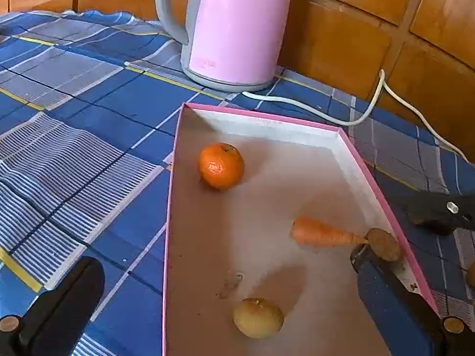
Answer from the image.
<question>Can you estimate how wide the bigger orange @ <220, 162> actually is? Round it.</question>
<answer>roughly 4 cm</answer>
<question>Checking: how far is the carrot from my camera right now? Round it.</question>
<answer>roughly 23 cm</answer>
<question>Looking at this photo, what's the depth of the bigger orange @ <220, 162>? Round it.</question>
<answer>roughly 24 cm</answer>
<question>What distance is there between the carrot @ <305, 231> and the bigger orange @ <220, 162>? Round it.</question>
<answer>roughly 9 cm</answer>
